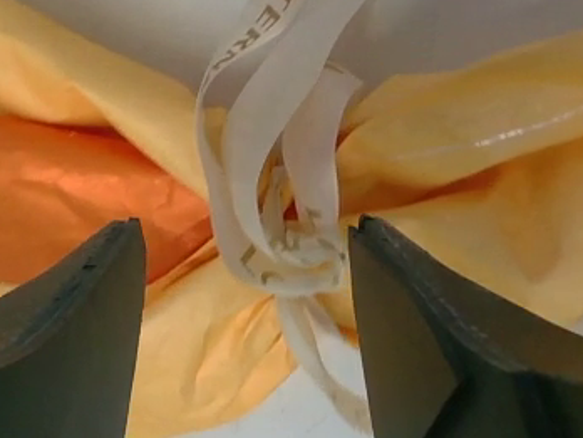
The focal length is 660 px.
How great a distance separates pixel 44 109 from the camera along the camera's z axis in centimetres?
23.5

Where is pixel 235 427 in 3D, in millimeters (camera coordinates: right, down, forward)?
(-28, 101, 328)

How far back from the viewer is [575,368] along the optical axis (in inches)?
2.68

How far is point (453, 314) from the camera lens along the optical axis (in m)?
0.091

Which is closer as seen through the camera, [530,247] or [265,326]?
[530,247]

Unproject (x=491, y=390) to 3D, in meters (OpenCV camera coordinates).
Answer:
(0.019, 0.017, 0.067)

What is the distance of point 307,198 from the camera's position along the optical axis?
209 mm

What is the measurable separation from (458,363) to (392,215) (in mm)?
133

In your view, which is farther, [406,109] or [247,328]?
[247,328]

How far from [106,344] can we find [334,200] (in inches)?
4.27

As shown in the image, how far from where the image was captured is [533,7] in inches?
8.21

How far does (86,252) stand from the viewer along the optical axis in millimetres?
117

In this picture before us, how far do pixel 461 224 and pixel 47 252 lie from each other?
5.67 inches

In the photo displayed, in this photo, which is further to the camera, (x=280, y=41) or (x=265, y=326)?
(x=265, y=326)

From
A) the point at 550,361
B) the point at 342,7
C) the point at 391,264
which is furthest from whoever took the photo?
the point at 342,7

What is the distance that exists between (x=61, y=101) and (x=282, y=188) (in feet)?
0.281

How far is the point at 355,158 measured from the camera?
8.00 inches

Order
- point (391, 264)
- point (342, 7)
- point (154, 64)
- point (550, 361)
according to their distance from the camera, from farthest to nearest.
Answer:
point (154, 64) > point (342, 7) > point (391, 264) > point (550, 361)

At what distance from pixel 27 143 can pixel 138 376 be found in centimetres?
9.4

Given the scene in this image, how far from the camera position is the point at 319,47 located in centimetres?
20.8

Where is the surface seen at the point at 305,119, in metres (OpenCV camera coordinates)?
(0.005, -0.032, 0.211)

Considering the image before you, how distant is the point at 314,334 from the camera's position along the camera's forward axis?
0.754 ft
